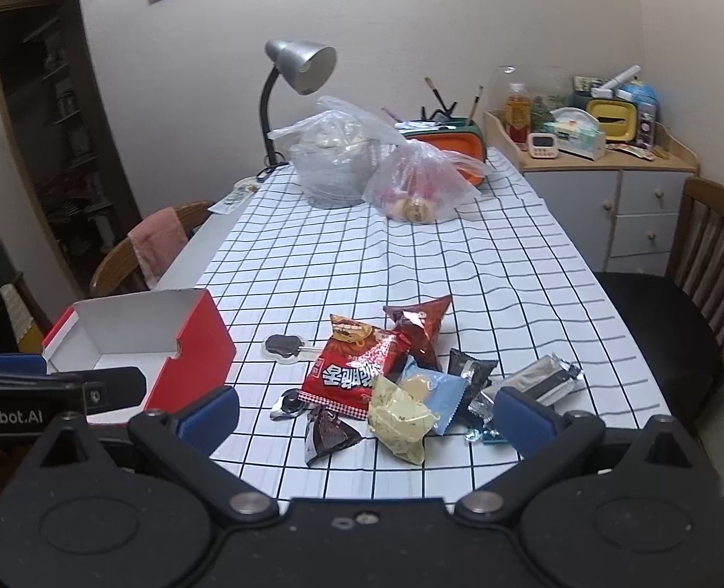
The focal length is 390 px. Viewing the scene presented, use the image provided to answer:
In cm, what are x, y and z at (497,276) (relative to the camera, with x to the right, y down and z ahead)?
(20.6, -2.7, 57.3)

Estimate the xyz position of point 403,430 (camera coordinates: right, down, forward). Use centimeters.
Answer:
(3.7, 12.3, 34.1)

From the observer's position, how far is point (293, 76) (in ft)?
2.623

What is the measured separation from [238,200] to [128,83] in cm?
65.9

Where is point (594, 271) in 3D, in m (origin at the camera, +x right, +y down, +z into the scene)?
(0.684, -0.068, 1.017)

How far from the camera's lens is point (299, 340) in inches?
20.52

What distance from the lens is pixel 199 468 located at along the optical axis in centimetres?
6.5

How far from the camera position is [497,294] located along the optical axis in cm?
53.8

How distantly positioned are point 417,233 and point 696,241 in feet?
2.820

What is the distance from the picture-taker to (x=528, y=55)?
0.953 metres

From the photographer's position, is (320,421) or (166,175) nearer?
(320,421)

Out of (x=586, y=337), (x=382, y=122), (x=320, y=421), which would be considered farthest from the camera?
(x=382, y=122)

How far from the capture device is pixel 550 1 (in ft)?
2.758

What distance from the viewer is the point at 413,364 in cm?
42.2

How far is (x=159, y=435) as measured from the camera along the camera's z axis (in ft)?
0.246

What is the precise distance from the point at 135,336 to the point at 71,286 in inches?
78.29

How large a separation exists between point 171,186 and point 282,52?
2.301 ft

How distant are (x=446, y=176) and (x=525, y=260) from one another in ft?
0.710

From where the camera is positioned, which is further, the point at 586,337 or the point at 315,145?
the point at 315,145

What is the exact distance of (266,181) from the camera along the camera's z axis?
3.346 ft

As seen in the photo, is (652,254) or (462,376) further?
(652,254)

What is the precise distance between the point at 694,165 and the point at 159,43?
1.677 m

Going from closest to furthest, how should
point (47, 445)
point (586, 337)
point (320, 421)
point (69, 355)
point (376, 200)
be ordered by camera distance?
point (47, 445), point (320, 421), point (586, 337), point (69, 355), point (376, 200)
